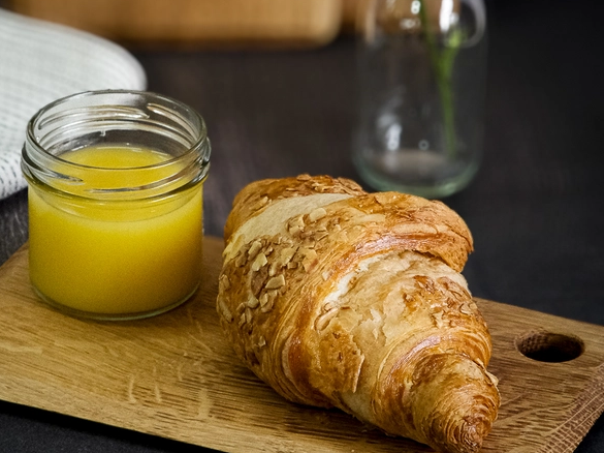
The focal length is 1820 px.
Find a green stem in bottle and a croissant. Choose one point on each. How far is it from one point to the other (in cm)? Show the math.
Green stem in bottle: pixel (434, 52), depth ≈ 86.7 cm
Croissant: pixel (359, 308), depth ≈ 65.9 cm
Difference across the image ≈ 10.6 cm
Depth difference = 86.7 − 65.9 = 20.8 cm
Distance = √(difference across the image² + depth difference²) = √(10.6² + 20.8²) = 23.3 cm
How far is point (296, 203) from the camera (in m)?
0.695
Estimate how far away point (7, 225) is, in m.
0.791
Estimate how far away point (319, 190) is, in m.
0.703
